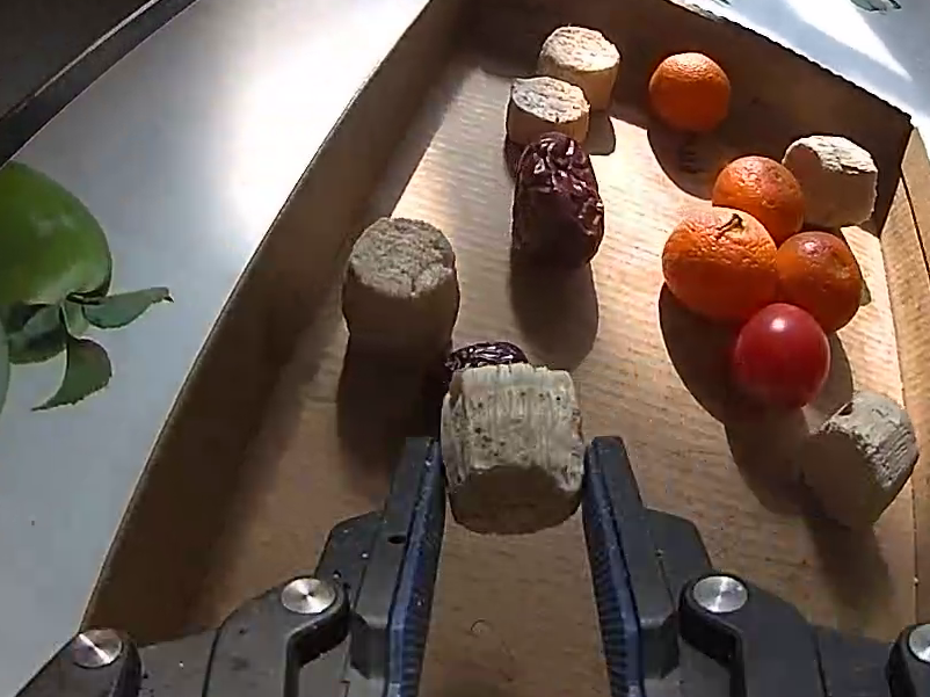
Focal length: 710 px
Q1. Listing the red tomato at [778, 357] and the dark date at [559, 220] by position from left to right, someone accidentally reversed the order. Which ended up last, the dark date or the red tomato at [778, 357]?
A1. The dark date

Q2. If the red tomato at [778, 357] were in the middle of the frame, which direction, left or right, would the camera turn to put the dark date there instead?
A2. Left

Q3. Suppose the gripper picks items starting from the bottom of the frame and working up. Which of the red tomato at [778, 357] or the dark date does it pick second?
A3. The dark date

